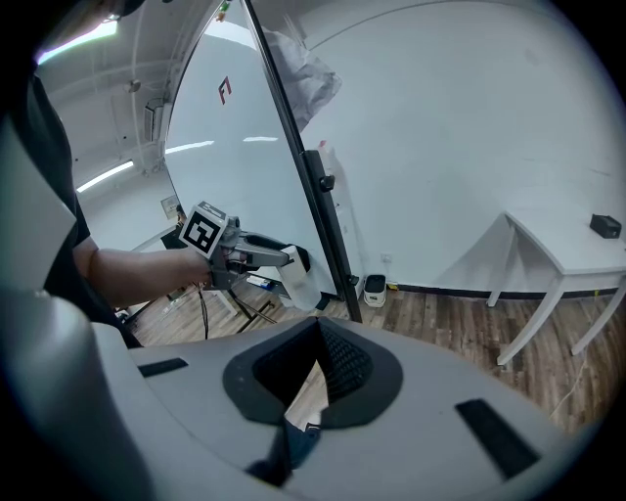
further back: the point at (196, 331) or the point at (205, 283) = the point at (196, 331)
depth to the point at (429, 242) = 96 cm
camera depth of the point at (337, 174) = 109 cm
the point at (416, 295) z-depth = 120 cm
